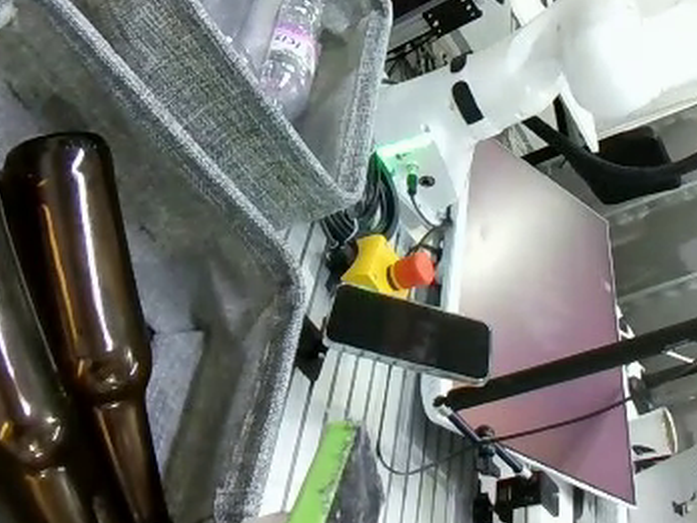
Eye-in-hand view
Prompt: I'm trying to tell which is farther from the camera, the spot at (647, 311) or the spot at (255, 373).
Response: The spot at (647, 311).

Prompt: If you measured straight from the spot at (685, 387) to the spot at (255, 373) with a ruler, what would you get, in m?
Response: 2.98 m.

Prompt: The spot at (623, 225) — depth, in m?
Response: 3.43 m.

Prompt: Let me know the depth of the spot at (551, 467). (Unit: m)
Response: 0.86 m.

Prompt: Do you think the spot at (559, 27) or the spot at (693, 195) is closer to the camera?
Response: The spot at (559, 27).

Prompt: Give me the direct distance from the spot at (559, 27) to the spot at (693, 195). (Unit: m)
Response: 2.83 m.

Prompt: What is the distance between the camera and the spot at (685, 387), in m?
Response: 2.89 m.

